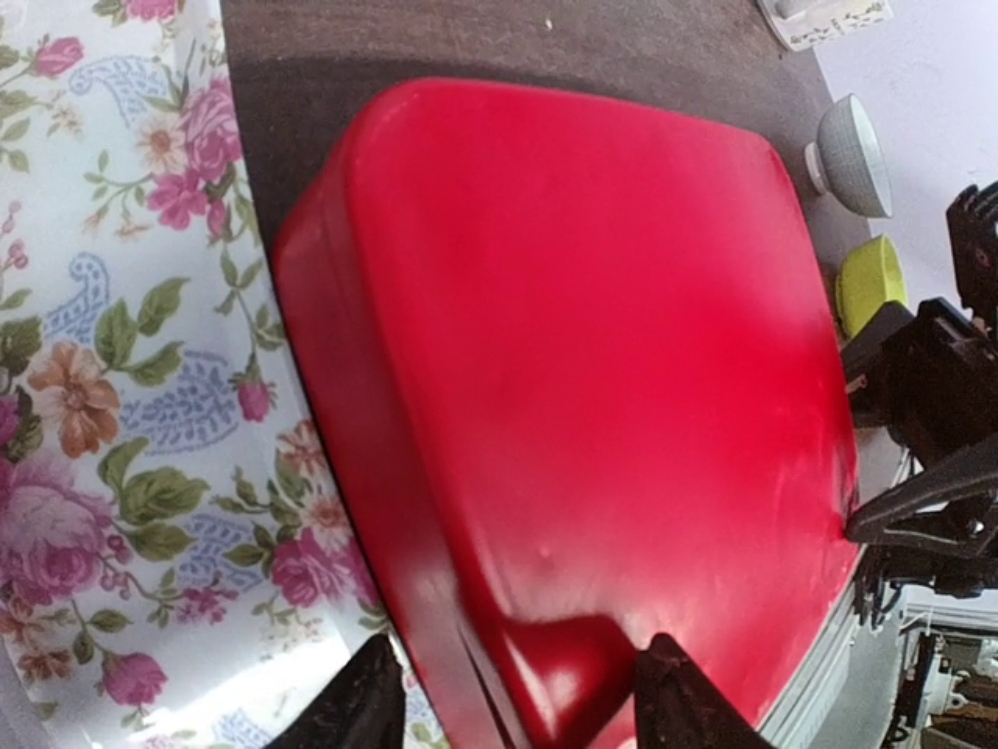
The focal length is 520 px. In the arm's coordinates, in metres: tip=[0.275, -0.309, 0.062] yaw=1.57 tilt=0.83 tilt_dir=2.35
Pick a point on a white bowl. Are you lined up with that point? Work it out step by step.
White bowl: at (847, 167)
Going straight down, the gripper lands at: (518, 660)
Offset right in the picture: about 0.333 m
Offset up in the picture: about 0.254 m
Picture right, in the arm's axes = (cos(yaw), sin(yaw)) = (cos(1.57), sin(1.57)) = (0.001, 1.000)
Picture up, in the arm's axes = (-sin(yaw), cos(yaw)) = (-1.000, 0.001)
Move = offset right * picture right + offset up * picture up = 0.333 * (0.001, 1.000) + 0.254 * (-1.000, 0.001) = (-0.254, 0.333) m
Goal = tip + move = (0.275, -0.309) + (-0.254, 0.333) = (0.021, 0.024) m
Distance to move = sqrt((-0.254)^2 + 0.333^2) = 0.419 m
Lined up (within 0.02 m)? 0.419 >= 0.02, so no
